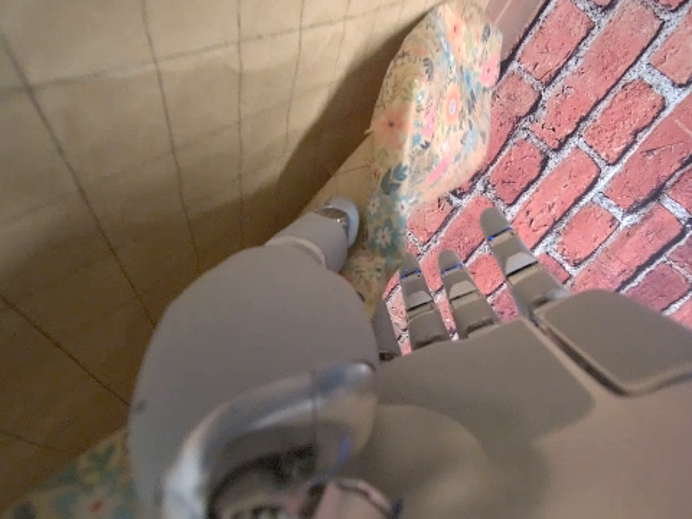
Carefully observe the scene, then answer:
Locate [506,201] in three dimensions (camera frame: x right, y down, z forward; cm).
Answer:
(25.8, -8.6, 48.9)

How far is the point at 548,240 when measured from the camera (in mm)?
477

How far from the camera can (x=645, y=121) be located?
1.299 feet

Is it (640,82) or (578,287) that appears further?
(578,287)

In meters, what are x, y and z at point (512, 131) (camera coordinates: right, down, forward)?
(0.253, -0.178, 0.464)

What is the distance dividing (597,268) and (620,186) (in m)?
0.12

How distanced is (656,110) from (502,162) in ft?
0.65

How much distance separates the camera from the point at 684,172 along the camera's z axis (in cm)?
38.8

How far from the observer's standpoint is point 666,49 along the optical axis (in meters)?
0.37

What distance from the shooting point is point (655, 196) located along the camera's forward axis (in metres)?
0.41

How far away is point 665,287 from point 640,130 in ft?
0.71

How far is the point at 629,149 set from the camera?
40.9 centimetres

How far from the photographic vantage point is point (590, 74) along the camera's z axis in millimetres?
408

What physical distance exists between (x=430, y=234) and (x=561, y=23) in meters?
0.32

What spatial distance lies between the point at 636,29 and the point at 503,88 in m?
0.16

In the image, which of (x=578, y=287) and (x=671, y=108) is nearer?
(x=671, y=108)

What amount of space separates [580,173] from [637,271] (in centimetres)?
16.4

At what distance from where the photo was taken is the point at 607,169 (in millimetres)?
424

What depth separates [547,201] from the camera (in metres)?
0.47

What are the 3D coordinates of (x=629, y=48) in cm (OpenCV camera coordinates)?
(37.1, -25.4, 38.5)
